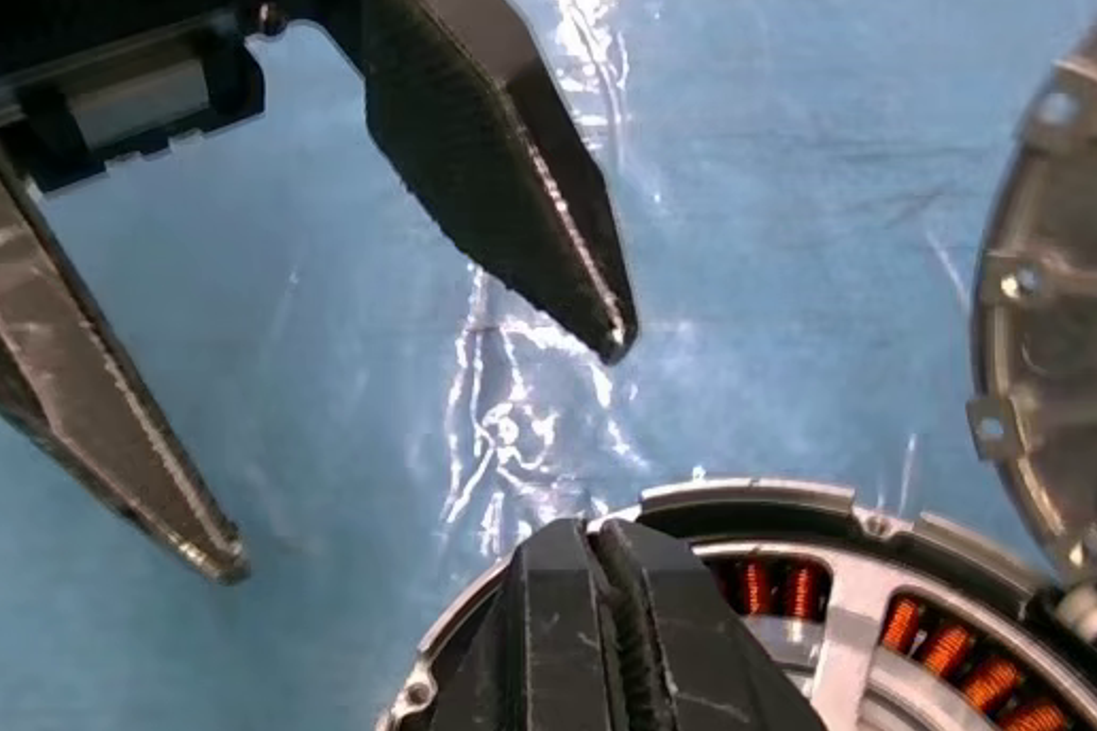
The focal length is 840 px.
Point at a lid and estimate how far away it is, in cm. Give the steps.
Location: (1081, 324)
Edges: (1077, 52), (1077, 579)
Size in the image = 579 - 52 = 527 px
Real size ≈ 5.8 cm
Depth = focal length * real size / size in the image = 840 * 5.8 / 527 = 9.2 cm
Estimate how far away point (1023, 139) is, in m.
0.09
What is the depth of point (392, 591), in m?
0.15
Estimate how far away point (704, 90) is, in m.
0.24
